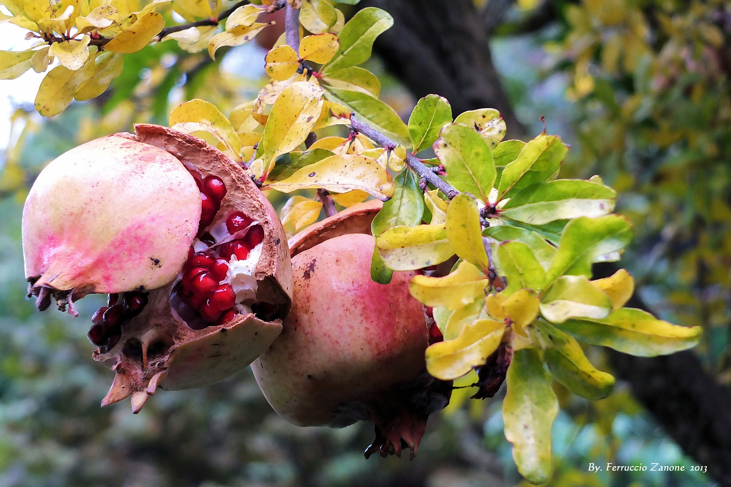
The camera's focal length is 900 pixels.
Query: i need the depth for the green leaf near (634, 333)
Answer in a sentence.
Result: From the lens, the green leaf near (634, 333) is about 314 mm away.
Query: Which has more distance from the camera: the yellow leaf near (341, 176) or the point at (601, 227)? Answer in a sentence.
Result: When the point at (601, 227) and the yellow leaf near (341, 176) are compared by camera distance, the farther is the yellow leaf near (341, 176).
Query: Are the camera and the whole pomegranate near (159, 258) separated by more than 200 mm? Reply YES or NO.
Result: YES.
